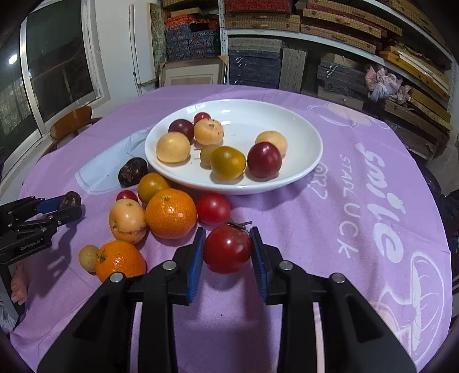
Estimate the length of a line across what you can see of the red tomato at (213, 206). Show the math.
Actual size: about 3.1 cm
Endpoints: (210, 225), (216, 193)
Apparent size = sqrt((216 - 210)^2 + (225 - 193)^2) = 33 px
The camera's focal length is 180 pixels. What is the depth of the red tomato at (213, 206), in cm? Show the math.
Depth = focal length * actual size / apparent size = 180 * 3.1 / 33 = 16.9 cm
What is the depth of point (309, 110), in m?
0.399
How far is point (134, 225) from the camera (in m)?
0.140
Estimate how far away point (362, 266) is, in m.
0.125
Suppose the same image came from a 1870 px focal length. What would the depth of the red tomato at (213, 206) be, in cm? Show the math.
Depth = focal length * actual size / apparent size = 1870 * 3.1 / 33 = 175.7 cm
